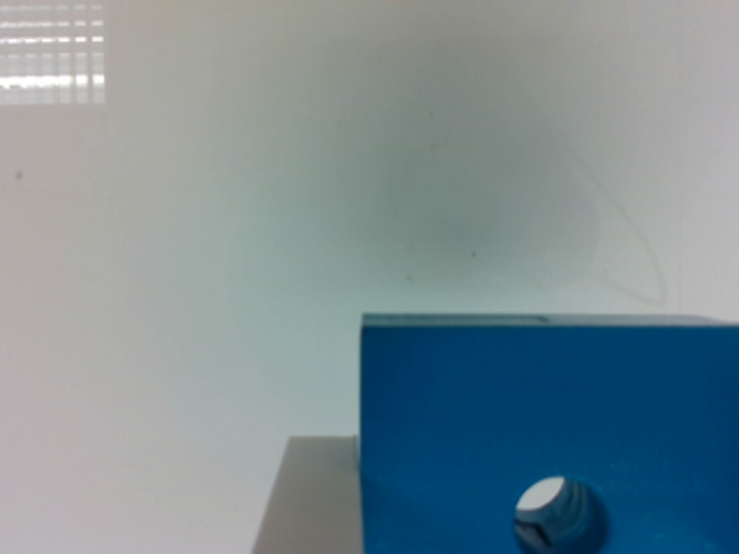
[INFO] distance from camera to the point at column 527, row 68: 22.7 centimeters
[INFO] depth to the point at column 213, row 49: 22.7 centimeters
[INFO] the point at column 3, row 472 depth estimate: 23.5 centimeters
